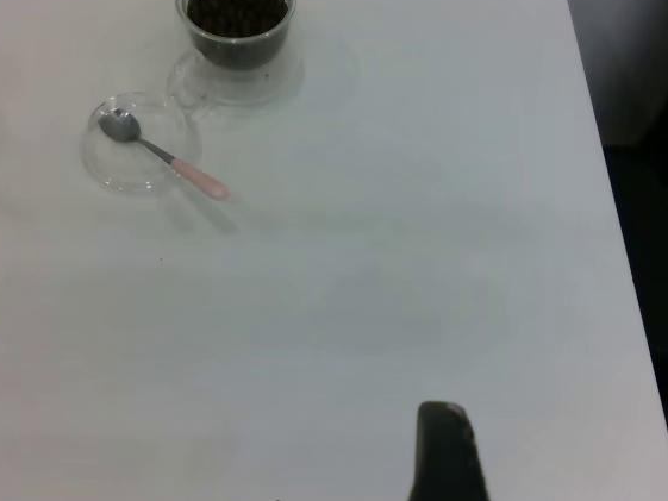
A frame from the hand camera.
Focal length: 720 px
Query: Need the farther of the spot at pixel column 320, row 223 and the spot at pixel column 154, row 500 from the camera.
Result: spot at pixel column 320, row 223
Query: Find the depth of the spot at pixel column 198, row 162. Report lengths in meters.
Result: 0.548
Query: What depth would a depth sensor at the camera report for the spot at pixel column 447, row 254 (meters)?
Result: 0.524
